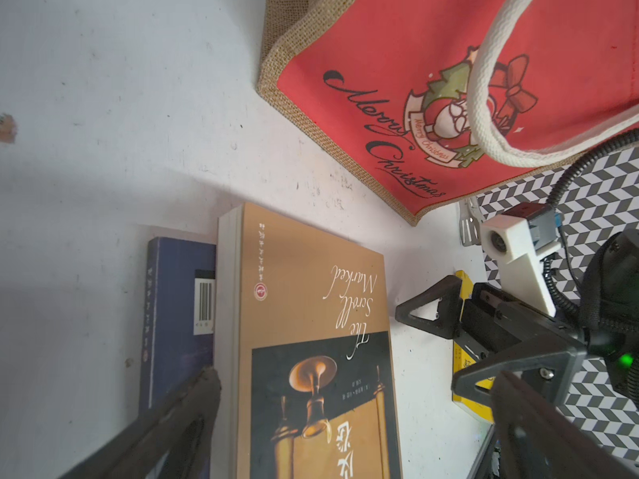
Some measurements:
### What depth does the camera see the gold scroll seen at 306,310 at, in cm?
17.1 cm

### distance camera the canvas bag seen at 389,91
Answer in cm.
21.6 cm

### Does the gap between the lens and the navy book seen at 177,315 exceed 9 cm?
yes

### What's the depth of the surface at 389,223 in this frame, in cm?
36.2 cm

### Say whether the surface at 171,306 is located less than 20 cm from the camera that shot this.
yes

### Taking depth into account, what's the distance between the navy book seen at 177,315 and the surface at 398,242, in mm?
290 mm

